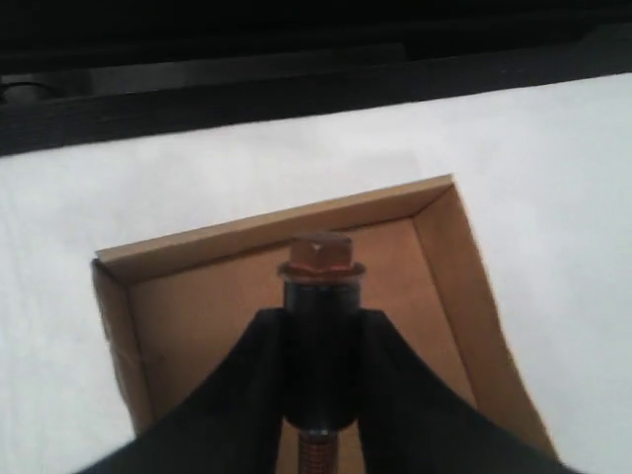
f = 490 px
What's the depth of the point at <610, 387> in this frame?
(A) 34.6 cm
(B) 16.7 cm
(A) 34.6 cm
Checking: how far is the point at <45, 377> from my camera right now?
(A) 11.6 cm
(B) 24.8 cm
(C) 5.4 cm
(B) 24.8 cm
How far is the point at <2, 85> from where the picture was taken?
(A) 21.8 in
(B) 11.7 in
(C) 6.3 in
(B) 11.7 in
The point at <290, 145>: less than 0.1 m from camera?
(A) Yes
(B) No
(B) No
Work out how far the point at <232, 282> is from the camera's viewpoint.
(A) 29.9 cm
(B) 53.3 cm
(A) 29.9 cm
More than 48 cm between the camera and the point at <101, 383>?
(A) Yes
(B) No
(B) No
